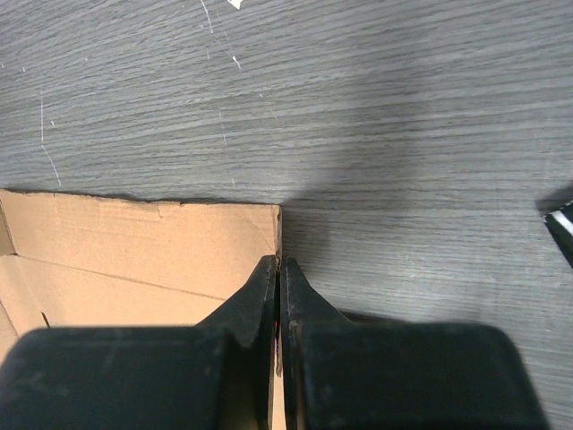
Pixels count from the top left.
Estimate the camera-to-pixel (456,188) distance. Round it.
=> The camera is 14 centimeters from pixel (456,188).
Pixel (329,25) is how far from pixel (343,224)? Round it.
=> The distance is about 8 centimeters.
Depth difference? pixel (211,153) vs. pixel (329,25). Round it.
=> 5 centimeters, approximately.
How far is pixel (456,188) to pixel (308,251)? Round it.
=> Close to 7 centimeters.
